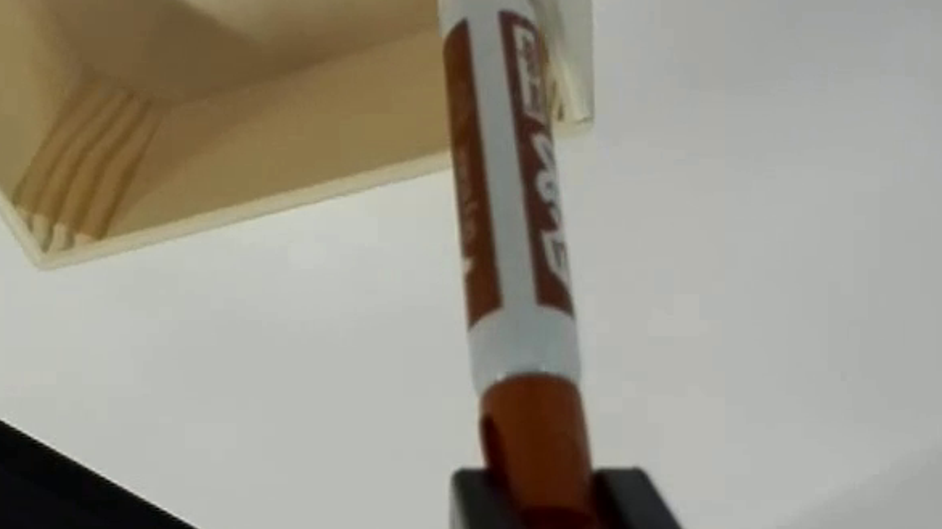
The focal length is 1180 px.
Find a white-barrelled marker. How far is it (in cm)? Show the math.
Pixel: (507, 176)
Edge pixels: (464, 271), (568, 260)
Apparent span = sqrt((568 - 464)^2 + (271 - 260)^2) = 105 px
Real span ≈ 1.6 cm
Distance = focal length * real span / apparent span = 1180 * 1.6 / 105 = 18.0 cm
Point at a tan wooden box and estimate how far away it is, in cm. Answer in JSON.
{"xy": [307, 134], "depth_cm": 26.7}
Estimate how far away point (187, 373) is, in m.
0.387
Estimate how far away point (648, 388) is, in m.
0.360
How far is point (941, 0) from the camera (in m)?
0.265
